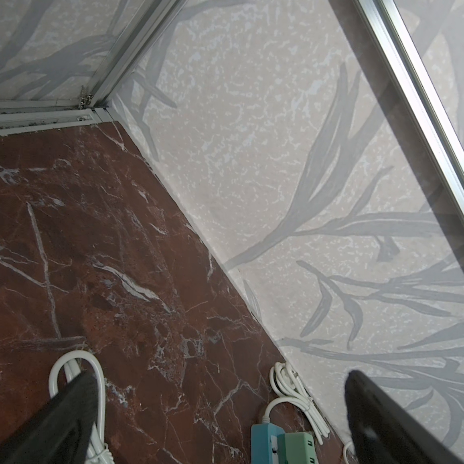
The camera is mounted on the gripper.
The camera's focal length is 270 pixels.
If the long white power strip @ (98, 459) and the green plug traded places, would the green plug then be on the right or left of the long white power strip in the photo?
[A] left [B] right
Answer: A
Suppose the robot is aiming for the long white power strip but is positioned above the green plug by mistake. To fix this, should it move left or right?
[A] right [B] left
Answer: B
